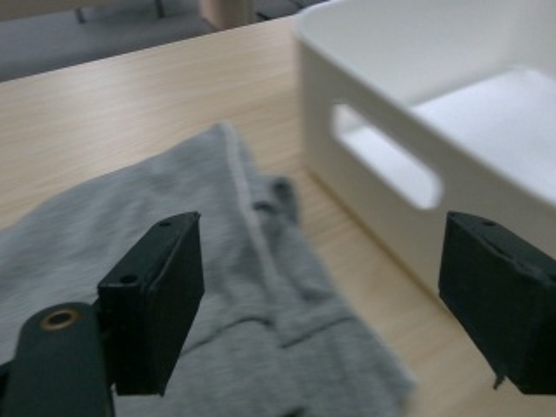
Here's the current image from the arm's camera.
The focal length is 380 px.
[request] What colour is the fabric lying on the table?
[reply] The fabric is grey.
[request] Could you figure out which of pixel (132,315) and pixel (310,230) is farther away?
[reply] Pixel (310,230).
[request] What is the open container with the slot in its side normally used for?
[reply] It is normally used for storing or carrying things.
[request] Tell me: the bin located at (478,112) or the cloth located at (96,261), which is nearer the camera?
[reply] The cloth.
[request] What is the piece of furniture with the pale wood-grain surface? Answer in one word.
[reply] Table
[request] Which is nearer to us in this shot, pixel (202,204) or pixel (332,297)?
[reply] Pixel (332,297).
